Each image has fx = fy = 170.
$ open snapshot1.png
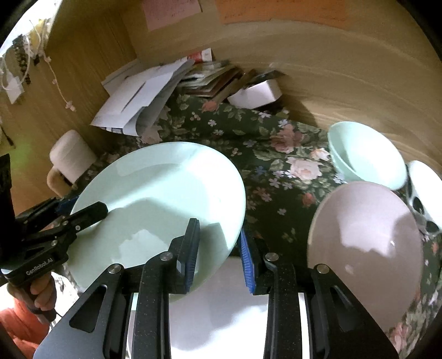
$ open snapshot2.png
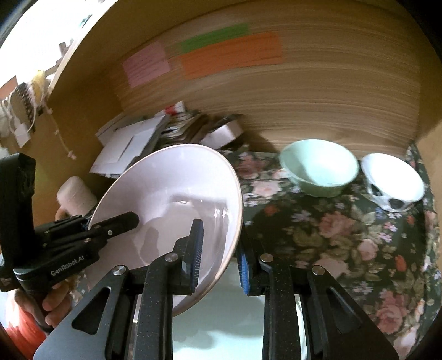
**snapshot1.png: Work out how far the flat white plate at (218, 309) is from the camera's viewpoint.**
Its depth is about 14.0 cm.

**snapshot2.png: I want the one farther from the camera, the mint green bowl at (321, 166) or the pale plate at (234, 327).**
Farther: the mint green bowl

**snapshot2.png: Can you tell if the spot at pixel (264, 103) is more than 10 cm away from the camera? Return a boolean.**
True

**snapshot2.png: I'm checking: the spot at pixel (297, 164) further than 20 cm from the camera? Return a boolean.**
True

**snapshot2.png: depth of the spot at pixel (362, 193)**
It's roughly 22.2 cm from the lens.

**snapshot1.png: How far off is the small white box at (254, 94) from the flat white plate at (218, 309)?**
It comes to 27.4 cm.

